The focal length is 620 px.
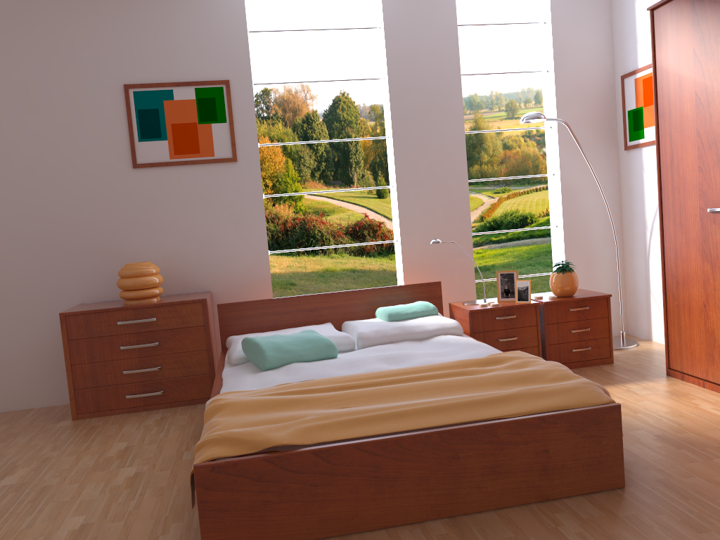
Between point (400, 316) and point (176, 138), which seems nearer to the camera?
point (400, 316)

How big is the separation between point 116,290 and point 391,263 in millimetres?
3059

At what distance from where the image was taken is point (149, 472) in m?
2.66

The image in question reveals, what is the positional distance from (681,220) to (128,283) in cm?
305

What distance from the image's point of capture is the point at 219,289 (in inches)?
159

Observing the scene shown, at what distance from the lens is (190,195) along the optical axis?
13.1 feet

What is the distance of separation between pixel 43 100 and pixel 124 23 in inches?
26.8

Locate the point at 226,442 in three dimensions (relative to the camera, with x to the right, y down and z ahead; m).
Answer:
(-0.43, 0.56, 2.02)

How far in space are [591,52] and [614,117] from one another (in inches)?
19.2

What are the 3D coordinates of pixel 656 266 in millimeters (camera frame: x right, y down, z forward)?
(1992, -21, 4192)

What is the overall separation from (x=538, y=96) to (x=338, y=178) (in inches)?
84.0

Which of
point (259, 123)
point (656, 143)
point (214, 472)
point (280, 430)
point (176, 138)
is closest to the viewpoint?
point (214, 472)

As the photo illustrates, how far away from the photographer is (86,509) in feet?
7.71

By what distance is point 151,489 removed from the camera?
8.17 feet

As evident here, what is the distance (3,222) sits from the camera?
3.80 meters

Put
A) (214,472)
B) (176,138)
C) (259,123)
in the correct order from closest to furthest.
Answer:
(214,472) < (176,138) < (259,123)

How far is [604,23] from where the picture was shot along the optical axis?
4399mm

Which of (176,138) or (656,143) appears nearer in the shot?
(656,143)

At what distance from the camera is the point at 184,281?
4008 millimetres

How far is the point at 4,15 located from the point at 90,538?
3.16 m

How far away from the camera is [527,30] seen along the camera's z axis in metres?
6.10

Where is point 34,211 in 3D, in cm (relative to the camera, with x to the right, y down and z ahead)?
(-200, -36, 383)

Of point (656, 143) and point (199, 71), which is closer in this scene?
point (656, 143)
